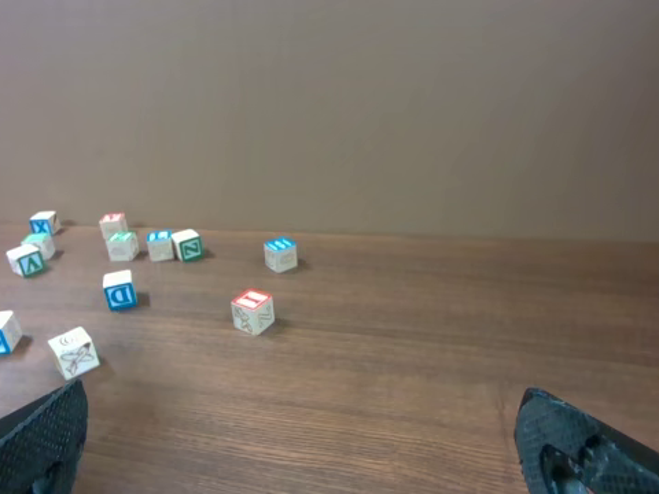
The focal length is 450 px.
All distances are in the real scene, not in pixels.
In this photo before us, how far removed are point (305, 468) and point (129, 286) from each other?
28.2cm

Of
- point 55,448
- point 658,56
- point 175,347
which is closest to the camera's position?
point 55,448

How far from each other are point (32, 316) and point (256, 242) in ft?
0.915

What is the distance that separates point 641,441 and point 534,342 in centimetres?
10.9

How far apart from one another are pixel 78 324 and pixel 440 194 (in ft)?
1.490

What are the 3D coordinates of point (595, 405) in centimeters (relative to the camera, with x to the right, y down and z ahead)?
(19.3, 11.6, 33.5)

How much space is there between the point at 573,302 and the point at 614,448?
1.433 ft

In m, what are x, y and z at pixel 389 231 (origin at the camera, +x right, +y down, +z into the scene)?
(0.082, -0.022, 0.628)

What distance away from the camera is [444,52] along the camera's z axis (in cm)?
51.5

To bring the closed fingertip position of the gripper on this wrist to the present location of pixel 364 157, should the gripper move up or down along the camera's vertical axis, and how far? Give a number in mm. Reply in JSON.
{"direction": "up", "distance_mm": 152}

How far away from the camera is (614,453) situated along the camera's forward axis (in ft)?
0.228

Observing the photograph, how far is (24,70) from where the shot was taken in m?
0.597

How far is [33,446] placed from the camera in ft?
0.241

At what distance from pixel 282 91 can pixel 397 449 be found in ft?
1.428

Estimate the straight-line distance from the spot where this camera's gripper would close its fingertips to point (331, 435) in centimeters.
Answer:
24.0

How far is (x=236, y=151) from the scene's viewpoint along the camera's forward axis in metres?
0.606

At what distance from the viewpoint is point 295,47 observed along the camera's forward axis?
1.754ft

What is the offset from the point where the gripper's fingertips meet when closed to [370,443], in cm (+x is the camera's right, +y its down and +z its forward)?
(3.3, 10.0, 21.1)

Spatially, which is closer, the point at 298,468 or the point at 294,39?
the point at 298,468

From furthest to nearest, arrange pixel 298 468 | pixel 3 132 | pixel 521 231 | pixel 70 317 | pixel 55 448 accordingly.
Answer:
pixel 3 132
pixel 521 231
pixel 70 317
pixel 298 468
pixel 55 448

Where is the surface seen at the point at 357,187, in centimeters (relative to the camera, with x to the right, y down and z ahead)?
(3.7, -8.1, 60.5)

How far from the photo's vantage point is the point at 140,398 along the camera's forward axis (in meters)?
0.347

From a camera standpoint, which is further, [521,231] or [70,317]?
[521,231]

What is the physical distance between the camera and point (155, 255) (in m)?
0.568

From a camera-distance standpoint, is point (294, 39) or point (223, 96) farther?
point (223, 96)

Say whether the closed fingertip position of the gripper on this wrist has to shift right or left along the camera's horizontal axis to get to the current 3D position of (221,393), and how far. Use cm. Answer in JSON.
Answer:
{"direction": "left", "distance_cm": 8.1}

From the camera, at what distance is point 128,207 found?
675mm
